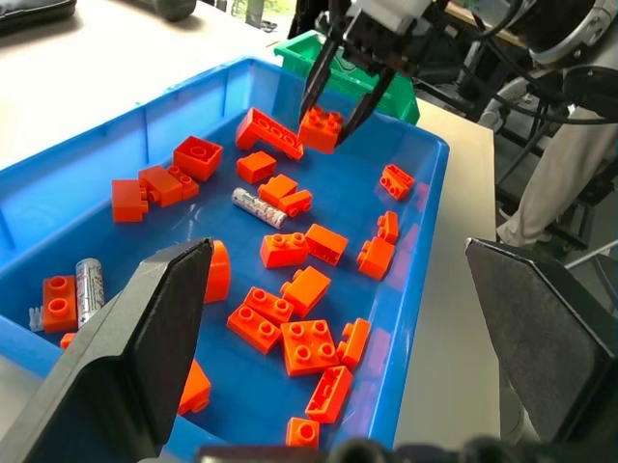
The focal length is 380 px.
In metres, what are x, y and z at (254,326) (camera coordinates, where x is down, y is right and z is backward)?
(0.054, -0.031, -0.220)

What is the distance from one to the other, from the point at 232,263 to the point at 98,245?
8.4 cm

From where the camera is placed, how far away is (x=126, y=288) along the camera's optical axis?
2.78 inches

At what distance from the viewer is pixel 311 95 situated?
328 mm

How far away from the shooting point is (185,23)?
0.61 metres

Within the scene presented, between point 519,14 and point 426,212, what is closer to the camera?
point 426,212

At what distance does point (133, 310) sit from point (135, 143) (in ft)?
0.79

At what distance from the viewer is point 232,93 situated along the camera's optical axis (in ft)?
1.24

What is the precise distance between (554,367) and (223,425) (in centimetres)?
16.1

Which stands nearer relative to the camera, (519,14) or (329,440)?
(329,440)

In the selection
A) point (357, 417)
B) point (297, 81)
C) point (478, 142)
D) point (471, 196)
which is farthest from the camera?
point (478, 142)

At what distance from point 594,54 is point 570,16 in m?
0.04

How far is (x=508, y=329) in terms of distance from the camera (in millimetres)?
84

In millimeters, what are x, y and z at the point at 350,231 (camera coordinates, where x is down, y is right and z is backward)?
(-2, 34, -319)

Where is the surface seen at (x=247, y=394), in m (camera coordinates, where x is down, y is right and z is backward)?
(0.085, -0.032, -0.200)

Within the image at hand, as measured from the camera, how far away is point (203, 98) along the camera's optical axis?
0.33 m

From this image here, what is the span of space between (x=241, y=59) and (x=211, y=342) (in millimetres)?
280

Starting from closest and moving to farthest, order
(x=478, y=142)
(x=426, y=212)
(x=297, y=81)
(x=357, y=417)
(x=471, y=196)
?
(x=357, y=417), (x=426, y=212), (x=297, y=81), (x=471, y=196), (x=478, y=142)

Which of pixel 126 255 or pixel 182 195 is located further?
pixel 182 195

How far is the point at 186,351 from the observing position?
8.3 cm

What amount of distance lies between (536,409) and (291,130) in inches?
14.78

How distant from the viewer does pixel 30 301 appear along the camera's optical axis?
0.20 m

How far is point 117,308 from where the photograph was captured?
6.6 cm
